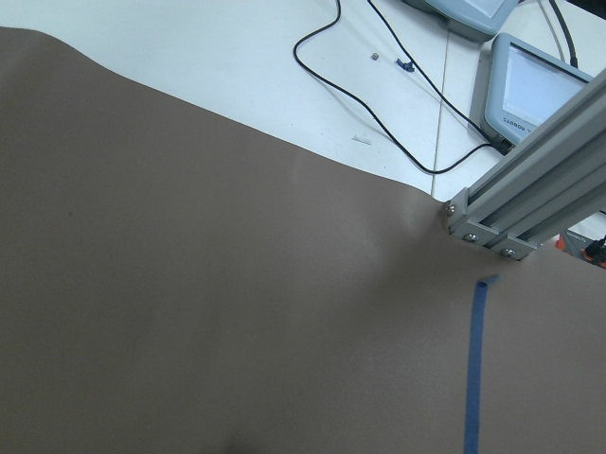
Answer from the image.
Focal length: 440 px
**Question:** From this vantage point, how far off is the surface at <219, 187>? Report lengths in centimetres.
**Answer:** That's 30.4cm.

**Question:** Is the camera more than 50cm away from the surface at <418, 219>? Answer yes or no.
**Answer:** No.

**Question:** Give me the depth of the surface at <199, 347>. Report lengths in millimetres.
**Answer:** Depth: 252mm.

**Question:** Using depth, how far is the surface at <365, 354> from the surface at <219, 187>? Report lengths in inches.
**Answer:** The distance is about 5.8in.

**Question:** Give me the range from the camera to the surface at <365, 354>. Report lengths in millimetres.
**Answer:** Approximately 279mm.

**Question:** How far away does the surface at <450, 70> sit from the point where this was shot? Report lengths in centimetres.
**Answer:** 62.4cm.

